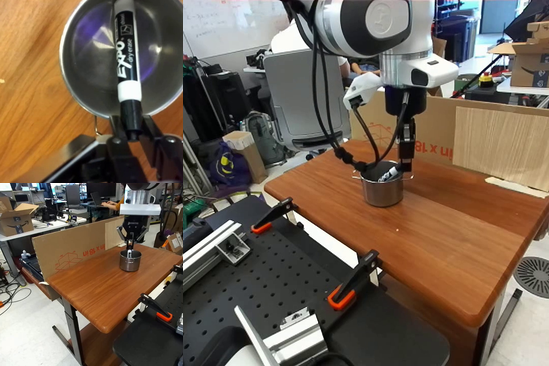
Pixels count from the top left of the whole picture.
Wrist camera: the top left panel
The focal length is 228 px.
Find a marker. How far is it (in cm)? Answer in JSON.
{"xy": [126, 55], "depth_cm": 17.4}
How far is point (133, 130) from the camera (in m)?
0.159
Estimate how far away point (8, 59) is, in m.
0.224
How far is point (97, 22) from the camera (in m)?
0.200
